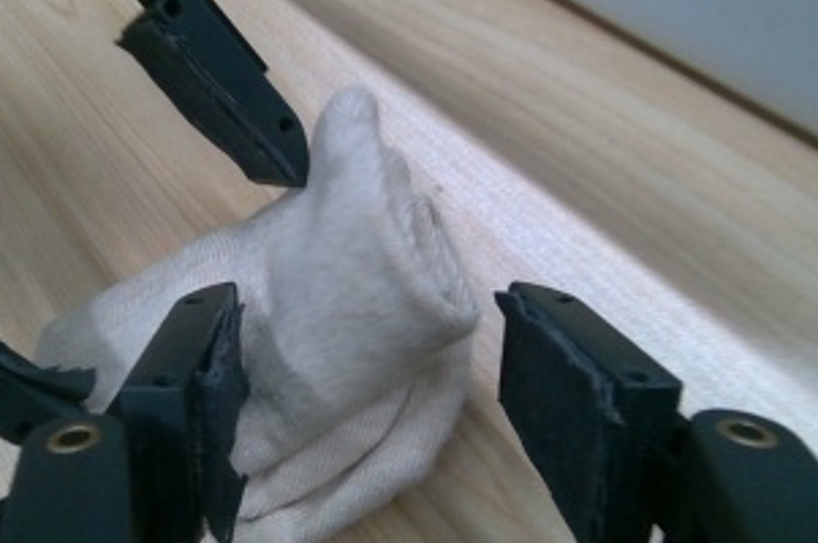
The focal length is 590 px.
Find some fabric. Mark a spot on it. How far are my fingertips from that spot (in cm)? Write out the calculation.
Where the fingertips would meet: at (369, 322), depth ≈ 11.2 cm
Fabric: at (392, 310), depth ≈ 7.8 cm
Ahead = object depth − fingertip depth = 7.8 − 11.2 = -3.4 cm
Right of the fingertips ≈ 0.0 cm
Down from the fingertips ≈ -0.3 cm
Straight-line distance = √(ahead² + right² + down²) = √((-3.4)² + 0.0² + (-0.3)²) = 3.4 cm
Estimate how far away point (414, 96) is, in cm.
15.3
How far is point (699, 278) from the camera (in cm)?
12.0
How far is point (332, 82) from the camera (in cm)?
16.0
